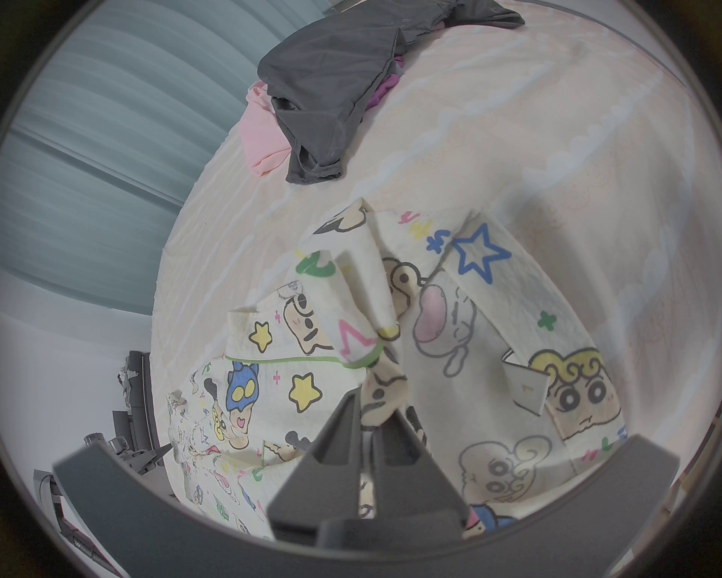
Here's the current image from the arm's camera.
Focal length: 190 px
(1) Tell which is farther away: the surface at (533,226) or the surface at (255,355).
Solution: the surface at (255,355)
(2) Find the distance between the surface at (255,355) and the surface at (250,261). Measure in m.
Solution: approx. 0.109 m
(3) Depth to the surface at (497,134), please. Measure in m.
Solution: approx. 0.087 m
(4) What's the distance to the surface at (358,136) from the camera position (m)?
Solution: approx. 0.150 m
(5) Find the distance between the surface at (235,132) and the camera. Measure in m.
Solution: approx. 0.567 m
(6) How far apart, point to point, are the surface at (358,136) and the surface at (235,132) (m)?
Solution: approx. 0.815 m
